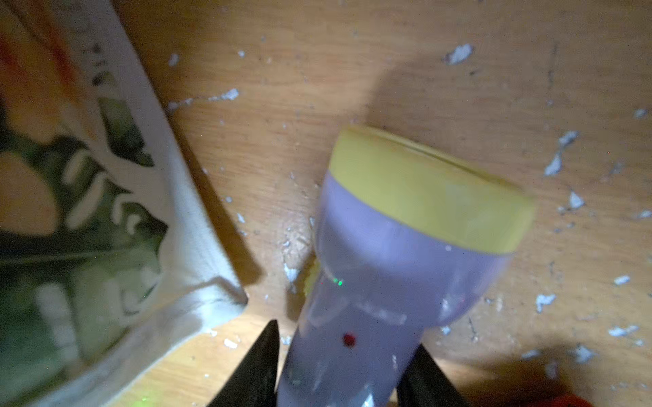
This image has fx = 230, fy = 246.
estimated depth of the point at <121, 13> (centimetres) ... 8.3
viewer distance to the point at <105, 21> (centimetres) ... 8.2
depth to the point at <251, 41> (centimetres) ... 7.8
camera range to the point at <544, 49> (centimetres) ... 6.5
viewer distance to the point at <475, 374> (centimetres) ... 9.5
